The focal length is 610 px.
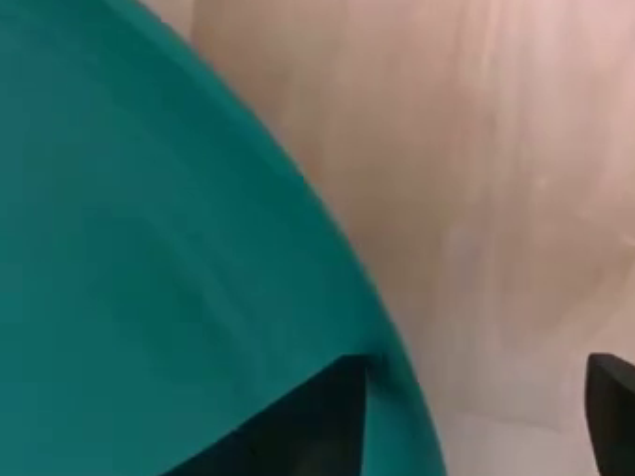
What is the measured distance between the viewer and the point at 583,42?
0.103m

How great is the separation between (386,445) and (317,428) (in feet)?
0.166

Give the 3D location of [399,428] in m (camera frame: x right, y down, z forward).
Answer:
(0.017, 0.039, 0.121)

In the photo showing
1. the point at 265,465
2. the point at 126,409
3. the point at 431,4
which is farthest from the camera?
the point at 126,409

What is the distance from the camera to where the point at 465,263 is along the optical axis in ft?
0.380

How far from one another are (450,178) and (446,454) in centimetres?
6.0

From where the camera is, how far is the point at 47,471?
0.136 metres

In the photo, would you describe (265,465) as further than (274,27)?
No

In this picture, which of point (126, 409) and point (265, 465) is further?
point (126, 409)

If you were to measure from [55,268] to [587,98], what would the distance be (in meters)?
0.105

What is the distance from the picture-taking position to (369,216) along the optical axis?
117 mm

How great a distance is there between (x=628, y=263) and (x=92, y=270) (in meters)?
0.103

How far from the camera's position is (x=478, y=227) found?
114mm

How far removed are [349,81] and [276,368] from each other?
56mm

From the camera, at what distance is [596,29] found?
0.102 metres

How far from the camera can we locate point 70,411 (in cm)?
13.1

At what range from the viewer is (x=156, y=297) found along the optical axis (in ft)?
0.402

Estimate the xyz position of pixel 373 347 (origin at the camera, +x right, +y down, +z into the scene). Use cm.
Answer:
(1.1, 2.2, 11.9)

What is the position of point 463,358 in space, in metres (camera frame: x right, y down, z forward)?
(0.030, 0.025, 0.121)

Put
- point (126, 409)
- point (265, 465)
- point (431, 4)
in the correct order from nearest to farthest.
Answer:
point (265, 465) < point (431, 4) < point (126, 409)

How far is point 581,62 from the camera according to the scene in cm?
10.4

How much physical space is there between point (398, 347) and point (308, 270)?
0.024 m

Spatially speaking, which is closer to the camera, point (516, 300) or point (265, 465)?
point (265, 465)
